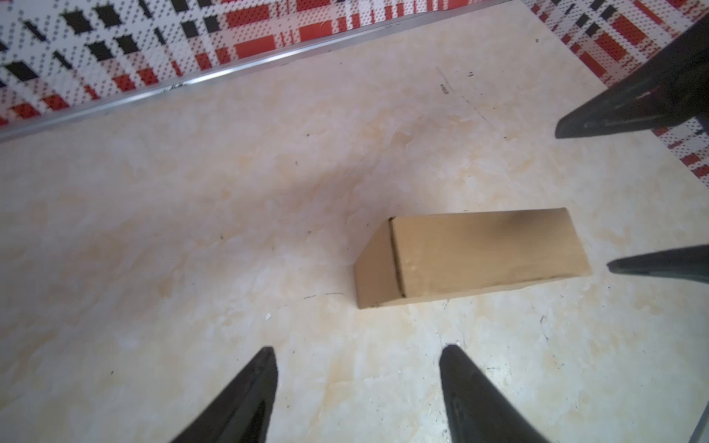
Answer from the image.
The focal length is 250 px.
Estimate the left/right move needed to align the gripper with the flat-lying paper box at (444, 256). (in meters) right by 0.058 m
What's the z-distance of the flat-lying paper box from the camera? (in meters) approx. 0.165 m
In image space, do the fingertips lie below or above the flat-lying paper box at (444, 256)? below
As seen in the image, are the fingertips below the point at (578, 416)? no
